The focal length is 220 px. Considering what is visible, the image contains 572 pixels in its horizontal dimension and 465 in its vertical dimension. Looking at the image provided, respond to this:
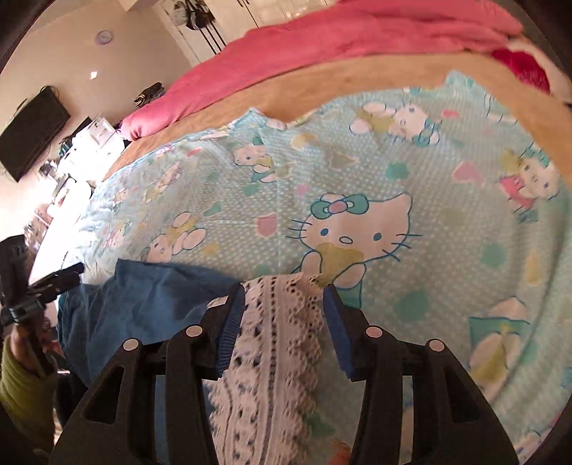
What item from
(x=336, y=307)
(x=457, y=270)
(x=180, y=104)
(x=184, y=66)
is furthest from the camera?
(x=184, y=66)

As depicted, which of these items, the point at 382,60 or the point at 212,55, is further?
the point at 212,55

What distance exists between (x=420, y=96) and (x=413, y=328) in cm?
31.2

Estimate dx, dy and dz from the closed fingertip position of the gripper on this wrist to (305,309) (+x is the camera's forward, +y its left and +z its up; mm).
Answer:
(3, -12, -10)

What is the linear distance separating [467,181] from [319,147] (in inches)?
6.64

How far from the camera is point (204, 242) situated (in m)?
0.232

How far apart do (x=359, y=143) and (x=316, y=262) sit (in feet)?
0.479

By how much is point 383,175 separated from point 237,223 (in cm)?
15.6

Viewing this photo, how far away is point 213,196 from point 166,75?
10.342 ft

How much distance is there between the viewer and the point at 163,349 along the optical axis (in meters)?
0.068

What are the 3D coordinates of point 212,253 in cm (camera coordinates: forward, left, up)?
(21.9, 7.4, -1.9)

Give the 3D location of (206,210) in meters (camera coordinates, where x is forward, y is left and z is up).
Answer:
(0.267, 0.099, 0.032)

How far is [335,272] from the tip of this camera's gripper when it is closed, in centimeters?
4.8

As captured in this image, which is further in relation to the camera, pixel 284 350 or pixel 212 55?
pixel 212 55

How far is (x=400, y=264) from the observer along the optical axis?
136mm

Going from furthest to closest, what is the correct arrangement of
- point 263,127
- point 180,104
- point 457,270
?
point 180,104
point 263,127
point 457,270

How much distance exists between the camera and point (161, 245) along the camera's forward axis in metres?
0.267

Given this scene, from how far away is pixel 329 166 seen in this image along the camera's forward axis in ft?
0.720

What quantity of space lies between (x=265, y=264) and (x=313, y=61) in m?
0.611

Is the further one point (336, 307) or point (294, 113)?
point (294, 113)

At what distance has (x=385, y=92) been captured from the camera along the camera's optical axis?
25.2 centimetres

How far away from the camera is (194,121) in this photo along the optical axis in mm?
541

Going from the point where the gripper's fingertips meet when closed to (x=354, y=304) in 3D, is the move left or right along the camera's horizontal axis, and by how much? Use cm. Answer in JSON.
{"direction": "right", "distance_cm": 4.7}

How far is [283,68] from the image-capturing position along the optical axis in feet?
1.661

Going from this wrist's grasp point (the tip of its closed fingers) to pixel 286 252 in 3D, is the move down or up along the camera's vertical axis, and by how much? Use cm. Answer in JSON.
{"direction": "up", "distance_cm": 2.2}

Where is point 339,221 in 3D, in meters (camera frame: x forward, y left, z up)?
(0.180, -0.047, 0.011)

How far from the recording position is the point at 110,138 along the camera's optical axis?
4.236 ft
